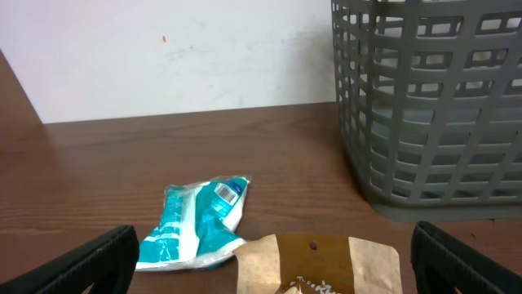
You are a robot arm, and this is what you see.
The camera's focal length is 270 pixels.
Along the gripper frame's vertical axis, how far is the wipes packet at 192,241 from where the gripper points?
Down 12.4 cm.

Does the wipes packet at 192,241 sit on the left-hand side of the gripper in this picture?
Yes.

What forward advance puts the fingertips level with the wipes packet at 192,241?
12.1 cm.

